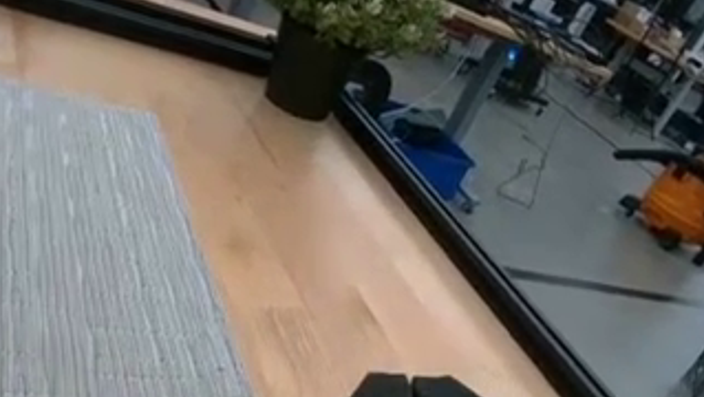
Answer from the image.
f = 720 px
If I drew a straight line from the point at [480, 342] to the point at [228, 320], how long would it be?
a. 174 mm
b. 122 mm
a
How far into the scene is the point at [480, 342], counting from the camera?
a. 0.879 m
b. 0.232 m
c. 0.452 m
c
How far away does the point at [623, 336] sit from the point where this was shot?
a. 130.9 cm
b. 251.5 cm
b
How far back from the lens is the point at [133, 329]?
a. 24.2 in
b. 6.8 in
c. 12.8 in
c
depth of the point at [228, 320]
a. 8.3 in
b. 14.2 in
b
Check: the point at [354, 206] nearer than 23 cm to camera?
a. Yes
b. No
b
